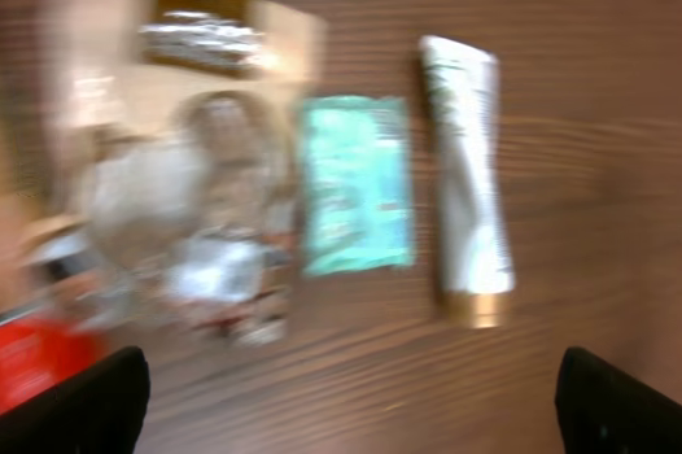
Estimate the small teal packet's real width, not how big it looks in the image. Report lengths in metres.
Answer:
Approximately 0.074 metres
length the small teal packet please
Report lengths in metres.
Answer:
Approximately 0.122 metres
